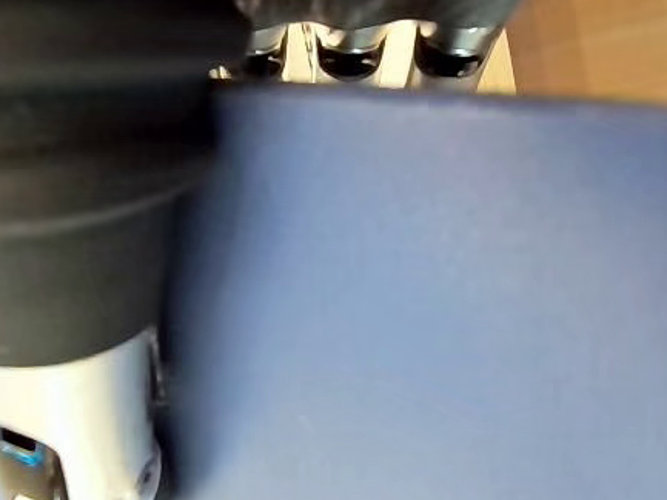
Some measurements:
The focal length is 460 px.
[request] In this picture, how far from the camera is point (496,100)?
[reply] ~89mm
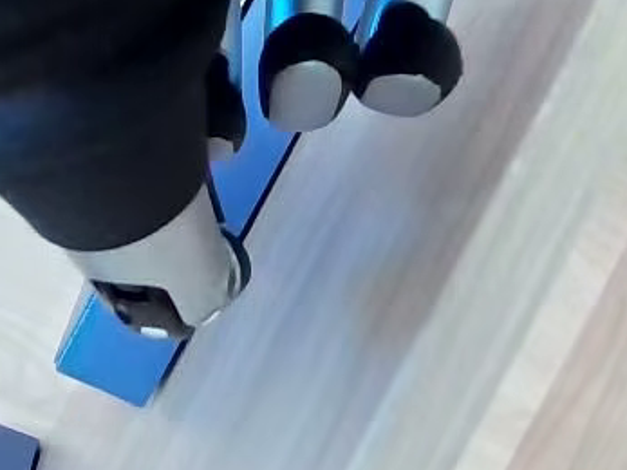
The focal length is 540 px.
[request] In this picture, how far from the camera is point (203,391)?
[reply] ~211mm
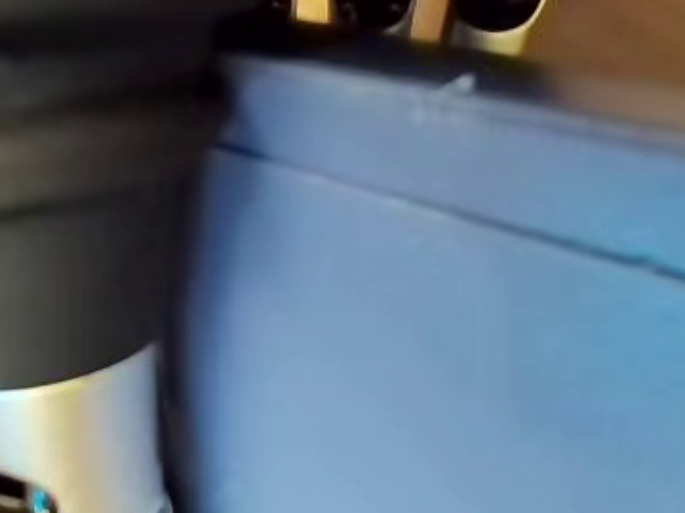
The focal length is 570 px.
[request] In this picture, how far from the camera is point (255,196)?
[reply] ~69mm
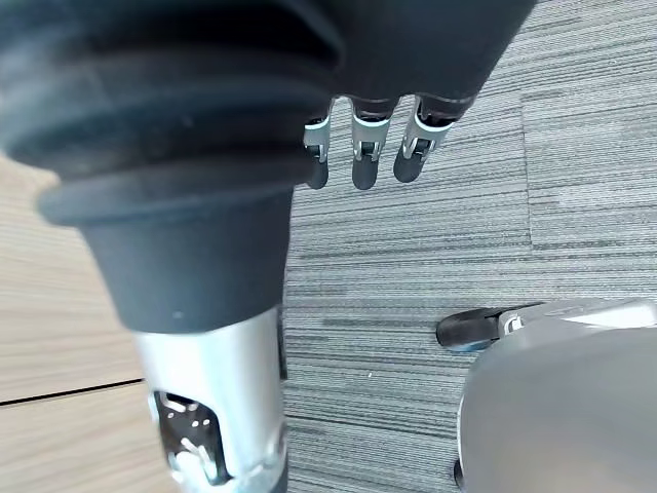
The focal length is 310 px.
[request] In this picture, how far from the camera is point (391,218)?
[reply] ~633mm
